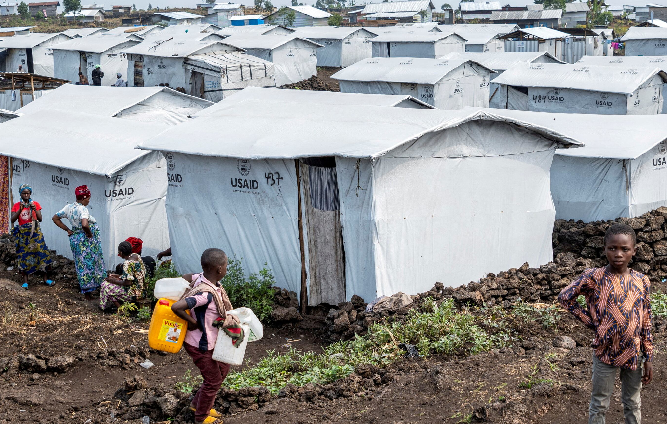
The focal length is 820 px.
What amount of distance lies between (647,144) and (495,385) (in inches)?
296

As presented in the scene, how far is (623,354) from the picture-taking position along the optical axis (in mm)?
5092

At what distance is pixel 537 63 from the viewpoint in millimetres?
29349

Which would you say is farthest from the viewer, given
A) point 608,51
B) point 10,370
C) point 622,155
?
point 608,51

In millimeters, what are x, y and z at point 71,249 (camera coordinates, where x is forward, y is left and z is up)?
(13035, 4191, -590)

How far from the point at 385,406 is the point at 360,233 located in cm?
331

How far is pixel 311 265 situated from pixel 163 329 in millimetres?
4203

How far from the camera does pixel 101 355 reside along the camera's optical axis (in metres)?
9.09

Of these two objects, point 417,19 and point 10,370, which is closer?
point 10,370

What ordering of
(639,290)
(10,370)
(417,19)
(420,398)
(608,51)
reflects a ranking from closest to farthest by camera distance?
(639,290) < (420,398) < (10,370) < (608,51) < (417,19)

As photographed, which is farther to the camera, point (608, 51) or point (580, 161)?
point (608, 51)

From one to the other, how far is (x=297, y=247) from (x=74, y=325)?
9.51 feet

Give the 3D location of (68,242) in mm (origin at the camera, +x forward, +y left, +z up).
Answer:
(13525, 4400, -499)

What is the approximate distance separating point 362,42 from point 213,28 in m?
12.3

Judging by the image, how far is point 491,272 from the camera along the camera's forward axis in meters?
10.9

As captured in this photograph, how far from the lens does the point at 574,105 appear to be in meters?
25.9

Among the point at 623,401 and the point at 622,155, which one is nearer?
the point at 623,401

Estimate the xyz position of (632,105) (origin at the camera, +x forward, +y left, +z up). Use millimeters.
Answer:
(25026, -9077, 3258)

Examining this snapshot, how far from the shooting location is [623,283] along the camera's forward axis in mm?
5106

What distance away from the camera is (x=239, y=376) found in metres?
8.10

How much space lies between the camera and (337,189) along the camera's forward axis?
32.8ft

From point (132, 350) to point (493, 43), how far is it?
129 feet

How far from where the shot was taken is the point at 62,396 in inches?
319
